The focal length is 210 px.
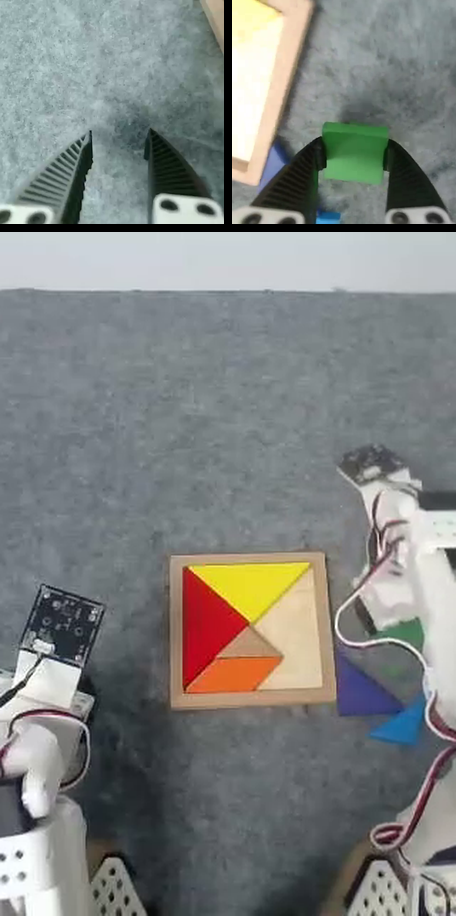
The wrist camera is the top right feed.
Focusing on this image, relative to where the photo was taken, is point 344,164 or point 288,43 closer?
point 288,43

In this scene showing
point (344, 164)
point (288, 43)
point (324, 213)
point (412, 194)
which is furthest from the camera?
point (324, 213)

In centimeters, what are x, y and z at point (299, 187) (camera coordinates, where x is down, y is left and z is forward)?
(3.2, 1.9, 9.1)

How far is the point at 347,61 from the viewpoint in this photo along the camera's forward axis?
0.381 ft

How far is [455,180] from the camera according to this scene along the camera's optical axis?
14.3 cm

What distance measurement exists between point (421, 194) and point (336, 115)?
0.07m

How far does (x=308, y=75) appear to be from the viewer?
0.12 m

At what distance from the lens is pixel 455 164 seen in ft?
0.45

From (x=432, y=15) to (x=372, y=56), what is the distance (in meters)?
0.04

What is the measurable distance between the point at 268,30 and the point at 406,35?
70 mm

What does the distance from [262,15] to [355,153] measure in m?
0.09

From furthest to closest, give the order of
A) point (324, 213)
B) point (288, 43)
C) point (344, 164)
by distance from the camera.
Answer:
1. point (324, 213)
2. point (344, 164)
3. point (288, 43)

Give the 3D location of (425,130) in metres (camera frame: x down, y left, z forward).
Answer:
(0.011, -0.051, 0.129)

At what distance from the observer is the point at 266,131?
0.13m

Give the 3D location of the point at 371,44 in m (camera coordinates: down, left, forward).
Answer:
(-0.036, -0.014, 0.111)

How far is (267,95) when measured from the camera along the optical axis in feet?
0.39

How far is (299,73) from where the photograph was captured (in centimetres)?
12.2

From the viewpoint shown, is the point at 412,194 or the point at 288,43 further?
the point at 288,43

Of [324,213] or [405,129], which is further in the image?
[324,213]

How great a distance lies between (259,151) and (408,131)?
0.308ft

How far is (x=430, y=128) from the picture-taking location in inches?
5.04

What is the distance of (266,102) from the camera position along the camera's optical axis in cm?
12.1
